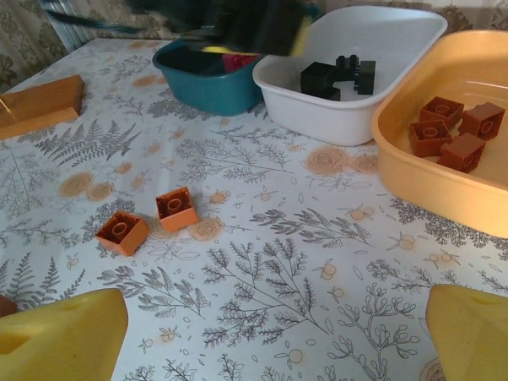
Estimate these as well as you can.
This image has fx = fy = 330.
Input: how much to nudge the hand left or right for the orange tray at (498, 198)
Report lengths in millimeters.
Output: 153 millimeters right.
Input: How far ahead of the fingertips, along the gripper's axis, is the orange tray at (498, 198)? Report lengths in millimeters.
Output: 124 millimeters more.
